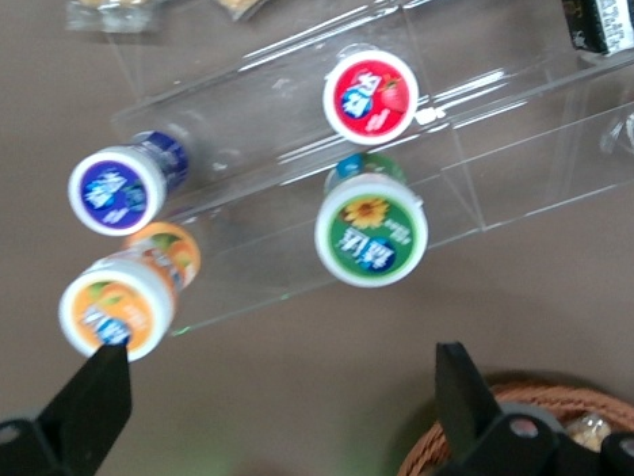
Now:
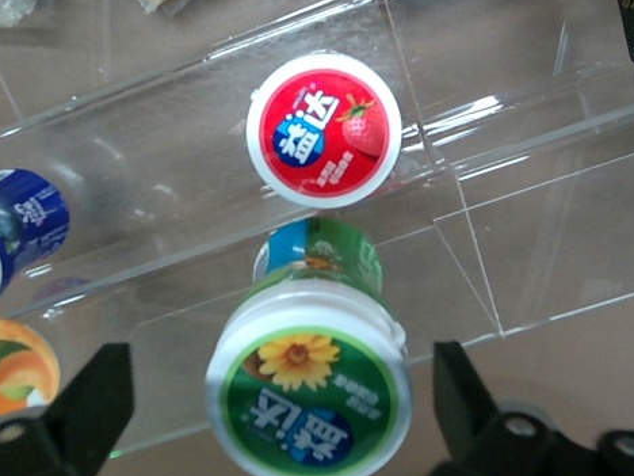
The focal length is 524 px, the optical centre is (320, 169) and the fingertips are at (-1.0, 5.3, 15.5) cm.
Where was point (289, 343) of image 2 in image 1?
[361, 203]
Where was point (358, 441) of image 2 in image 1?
[398, 256]
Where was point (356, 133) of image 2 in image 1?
[390, 98]
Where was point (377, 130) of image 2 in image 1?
[403, 96]
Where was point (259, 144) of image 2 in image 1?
[333, 106]
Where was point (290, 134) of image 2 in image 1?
[350, 100]
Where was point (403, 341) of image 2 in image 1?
[420, 203]
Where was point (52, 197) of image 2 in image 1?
[179, 149]
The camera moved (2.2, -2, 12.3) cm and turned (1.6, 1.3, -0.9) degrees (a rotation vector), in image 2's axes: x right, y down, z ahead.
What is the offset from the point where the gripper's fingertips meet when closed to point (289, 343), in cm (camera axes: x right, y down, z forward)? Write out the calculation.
Match in image 1: (361, 203)
Lens distortion: small
With the camera's turn undone = (361, 203) rotated by (-1.6, -1.3, 0.9) degrees = (348, 218)
Disparity in y = 218 - 343 = -125 px
Pixels from centre = 218 - 169 = 49 px
Depth = (focal length * move down - pixels from centre * move ahead) / disparity = (524 * (-2) - 49 * 12.3) / (-125) = (-1048 - 602.7) / (-125) = -1650.7 / (-125) = 13.2 cm
Right of the camera = (x - centre x) * depth / focal length = (289 - 320) * 13.2 / 524 = -0.8 cm
Down from the camera = (y - centre y) * depth / focal length = (343 - 169) * 13.2 / 524 = 4.4 cm
Offset = (right, down, depth) - fingertips = (-0.8, 4.4, 13.2) - (-1.0, 5.3, 15.5) = (0.2, -0.9, -2.3) cm
Is that point where the fingertips would close? maybe
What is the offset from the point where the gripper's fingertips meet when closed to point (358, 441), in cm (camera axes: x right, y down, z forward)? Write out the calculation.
Match in image 1: (398, 256)
Lens distortion: small
With the camera's turn undone = (398, 256) rotated by (-1.6, -1.3, 0.9) degrees = (385, 272)
Disparity in y = 272 - 441 = -169 px
Pixels from centre = 272 - 169 = 103 px
Depth = (focal length * move down - pixels from centre * move ahead) / disparity = (524 * (-2) - 103 * 12.3) / (-169) = (-1048 - 1266.9) / (-169) = -2314.9 / (-169) = 13.7 cm
Right of the camera = (x - centre x) * depth / focal length = (358 - 320) * 13.7 / 524 = 1.0 cm
Down from the camera = (y - centre y) * depth / focal length = (441 - 169) * 13.7 / 524 = 7.1 cm
Offset = (right, down, depth) - fingertips = (1.0, 7.1, 13.7) - (-1.0, 5.3, 15.5) = (2.0, 1.8, -1.8) cm
Is that point where the fingertips would close? maybe
